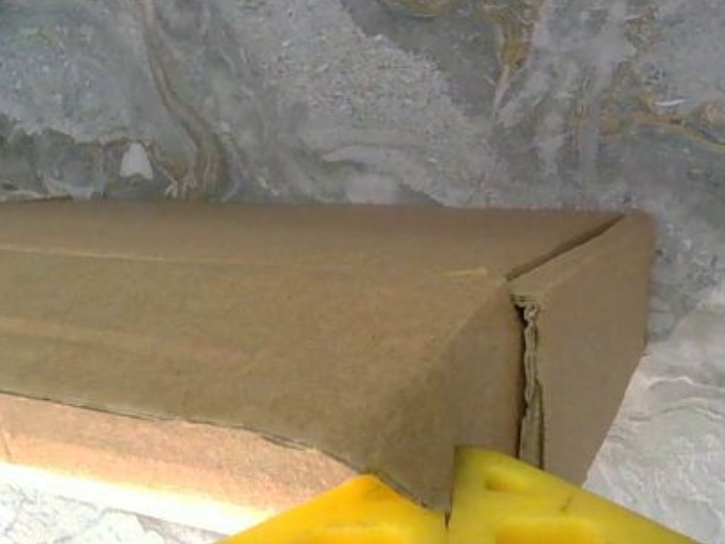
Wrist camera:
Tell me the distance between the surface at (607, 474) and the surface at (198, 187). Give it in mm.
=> 223 millimetres
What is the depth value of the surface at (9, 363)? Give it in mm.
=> 110 millimetres
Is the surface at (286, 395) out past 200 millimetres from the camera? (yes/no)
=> No
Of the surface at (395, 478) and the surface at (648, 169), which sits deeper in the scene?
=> The surface at (648, 169)
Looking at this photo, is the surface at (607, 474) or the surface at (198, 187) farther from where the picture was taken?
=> The surface at (198, 187)
